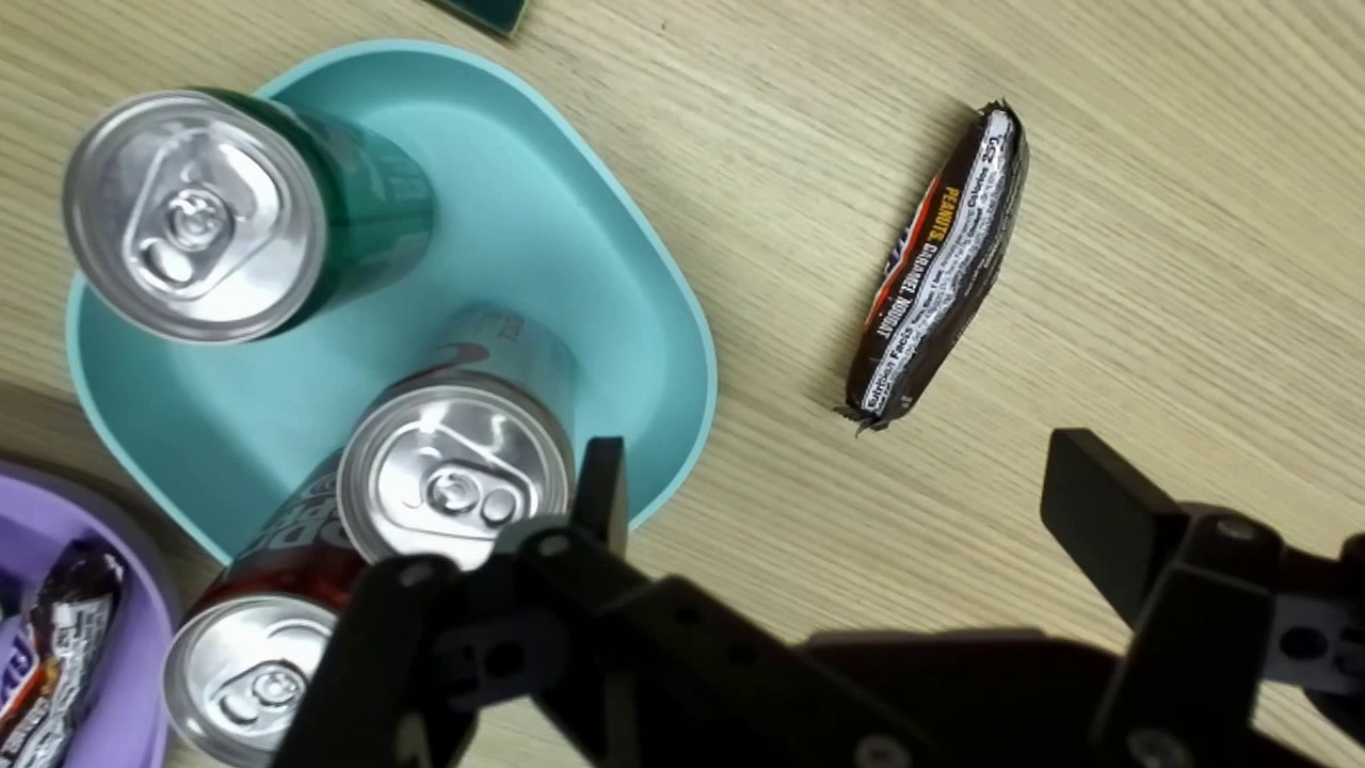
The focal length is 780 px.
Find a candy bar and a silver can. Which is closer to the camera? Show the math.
Candy bar: pixel (948, 271), depth ≈ 27.3 cm
Silver can: pixel (459, 470), depth ≈ 18.5 cm
Depths: 18.5 < 27.3
Closer to the camera: silver can
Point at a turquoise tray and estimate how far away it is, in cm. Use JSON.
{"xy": [629, 321], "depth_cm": 29.0}
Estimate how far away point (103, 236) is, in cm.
16.4
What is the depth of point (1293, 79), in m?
0.294
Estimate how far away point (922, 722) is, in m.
0.084
